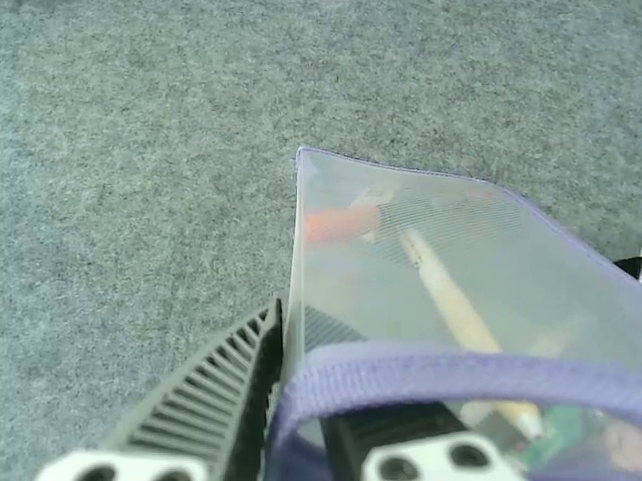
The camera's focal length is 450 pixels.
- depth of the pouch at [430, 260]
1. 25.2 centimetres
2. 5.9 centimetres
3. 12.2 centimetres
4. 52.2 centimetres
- 1
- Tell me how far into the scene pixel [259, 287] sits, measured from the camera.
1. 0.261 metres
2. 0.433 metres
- 1
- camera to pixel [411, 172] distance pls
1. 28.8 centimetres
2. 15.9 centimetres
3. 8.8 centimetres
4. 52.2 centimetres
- 1
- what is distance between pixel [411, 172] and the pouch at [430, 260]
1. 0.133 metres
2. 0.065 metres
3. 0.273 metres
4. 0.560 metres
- 2
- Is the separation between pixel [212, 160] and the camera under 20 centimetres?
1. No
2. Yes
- 1
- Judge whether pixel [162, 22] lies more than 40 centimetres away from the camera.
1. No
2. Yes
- 1
